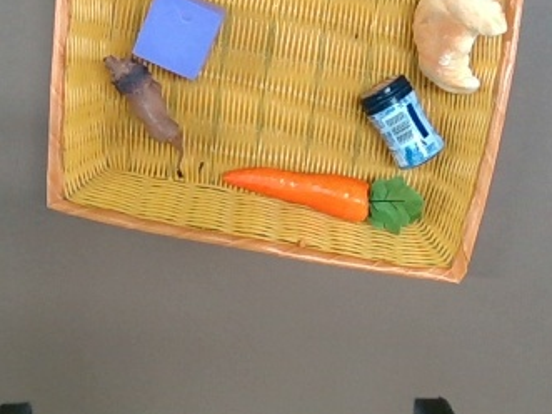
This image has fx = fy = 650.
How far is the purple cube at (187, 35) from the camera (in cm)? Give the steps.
True span ~ 6.1 cm
Opposite edges: (145, 17), (211, 46)
Apparent span = sqrt((211 - 145)**2 + (46 - 17)**2) = 72 px
Distance = focal length * true span / apparent span = 650 * 6.1 / 72 = 55.1 cm
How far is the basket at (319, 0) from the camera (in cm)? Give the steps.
True span ~ 39.1 cm
Opposite edges: (54, 47), (500, 126)
Apparent span = sqrt((500 - 54)**2 + (126 - 47)**2) = 453 px
Distance = focal length * true span / apparent span = 650 * 39.1 / 453 = 56.1 cm
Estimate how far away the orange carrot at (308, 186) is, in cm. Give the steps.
True span ~ 12.2 cm
Opposite edges: (245, 168), (368, 204)
Apparent span = sqrt((368 - 245)**2 + (204 - 168)**2) = 128 px
Distance = focal length * true span / apparent span = 650 * 12.2 / 128 = 62.0 cm
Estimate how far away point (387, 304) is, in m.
0.66
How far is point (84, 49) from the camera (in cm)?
57.5
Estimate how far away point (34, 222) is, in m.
0.66
